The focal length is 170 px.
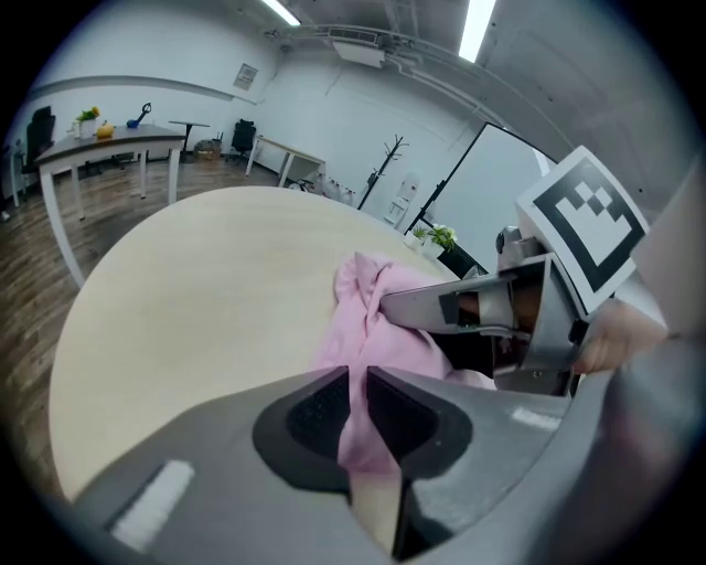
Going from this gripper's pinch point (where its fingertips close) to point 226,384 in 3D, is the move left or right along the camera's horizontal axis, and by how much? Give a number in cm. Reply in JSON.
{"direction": "left", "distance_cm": 8.6}

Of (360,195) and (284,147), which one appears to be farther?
(360,195)

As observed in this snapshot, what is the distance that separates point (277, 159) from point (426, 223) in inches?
152.65

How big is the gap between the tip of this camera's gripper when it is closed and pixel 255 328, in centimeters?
8.8

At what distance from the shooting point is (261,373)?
0.10 m

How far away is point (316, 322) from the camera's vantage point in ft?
0.50

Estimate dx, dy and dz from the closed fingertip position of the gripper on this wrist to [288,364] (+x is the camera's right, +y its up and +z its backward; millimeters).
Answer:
(-57, -5, 0)

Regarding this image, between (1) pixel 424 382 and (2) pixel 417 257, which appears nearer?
(1) pixel 424 382

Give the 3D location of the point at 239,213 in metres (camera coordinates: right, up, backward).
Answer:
(-0.183, 0.114, -0.222)

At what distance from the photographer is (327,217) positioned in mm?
393

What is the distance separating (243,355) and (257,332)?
0.072 ft

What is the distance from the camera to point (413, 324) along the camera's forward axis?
0.12 metres

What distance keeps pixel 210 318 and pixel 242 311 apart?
26mm

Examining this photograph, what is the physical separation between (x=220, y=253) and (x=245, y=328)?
10.1cm

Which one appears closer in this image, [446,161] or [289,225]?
[289,225]

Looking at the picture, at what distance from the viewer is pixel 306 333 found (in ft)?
0.45

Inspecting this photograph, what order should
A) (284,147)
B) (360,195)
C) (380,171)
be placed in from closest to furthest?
(284,147) < (380,171) < (360,195)

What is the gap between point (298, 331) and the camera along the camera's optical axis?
0.14 m

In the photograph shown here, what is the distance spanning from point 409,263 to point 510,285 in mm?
396

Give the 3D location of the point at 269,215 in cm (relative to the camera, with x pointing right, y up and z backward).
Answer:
(-15.1, 12.2, -26.3)

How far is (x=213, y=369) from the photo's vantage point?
79 mm

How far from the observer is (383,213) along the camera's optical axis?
111.79 inches

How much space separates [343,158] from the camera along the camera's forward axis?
264.4 cm

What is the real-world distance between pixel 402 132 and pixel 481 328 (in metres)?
3.39

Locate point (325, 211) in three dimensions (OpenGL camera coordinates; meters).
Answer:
(-0.080, 0.203, -0.432)

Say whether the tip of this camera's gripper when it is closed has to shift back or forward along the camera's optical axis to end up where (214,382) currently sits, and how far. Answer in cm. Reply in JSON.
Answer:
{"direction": "back", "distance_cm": 3.6}

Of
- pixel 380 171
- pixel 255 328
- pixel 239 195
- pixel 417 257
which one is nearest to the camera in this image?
pixel 255 328
